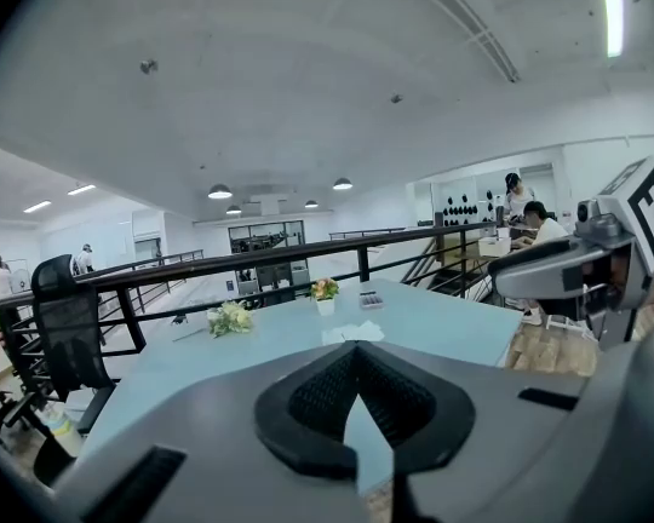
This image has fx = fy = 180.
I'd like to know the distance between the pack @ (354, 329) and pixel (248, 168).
549 cm.
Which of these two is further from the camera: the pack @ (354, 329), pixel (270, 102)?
Pixel (270, 102).
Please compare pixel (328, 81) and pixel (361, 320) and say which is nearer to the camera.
Pixel (361, 320).
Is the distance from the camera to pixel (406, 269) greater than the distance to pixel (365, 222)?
No.
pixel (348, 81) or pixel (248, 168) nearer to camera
Pixel (348, 81).
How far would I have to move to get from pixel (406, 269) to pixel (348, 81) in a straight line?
353 cm.
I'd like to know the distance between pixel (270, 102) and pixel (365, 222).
411 cm.
